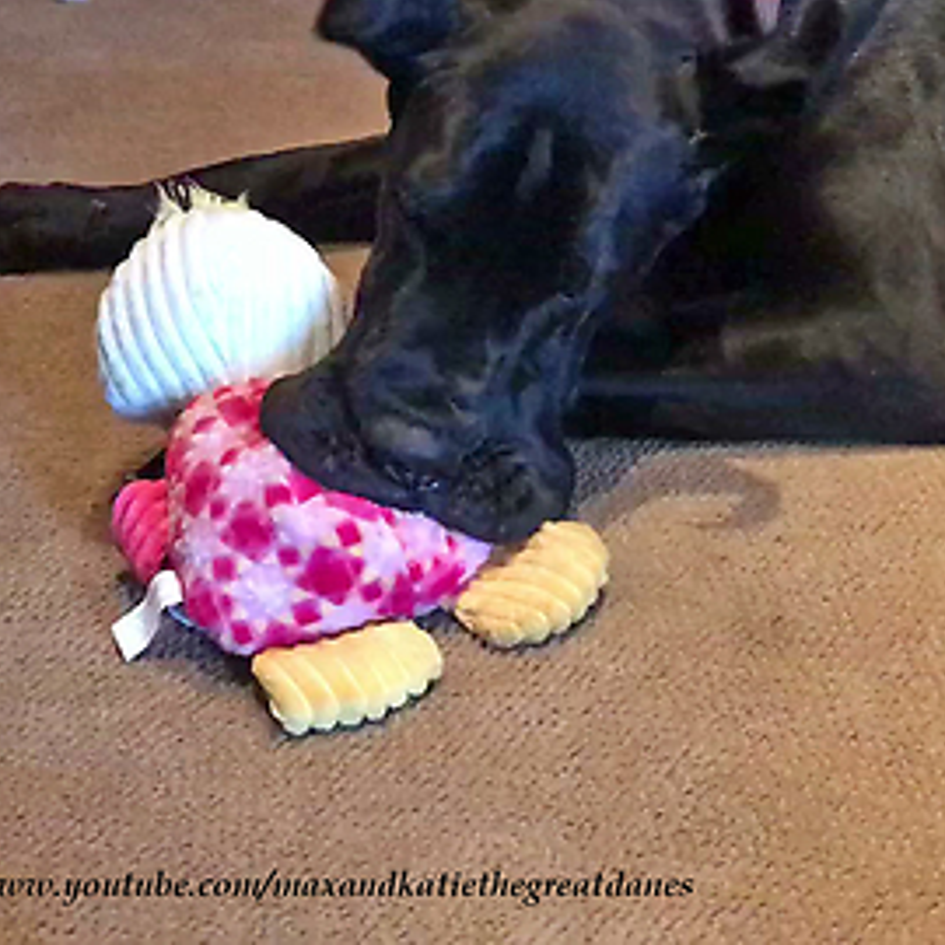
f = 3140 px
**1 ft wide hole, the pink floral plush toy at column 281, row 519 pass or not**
Yes

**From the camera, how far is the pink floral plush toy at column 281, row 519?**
5.5 ft

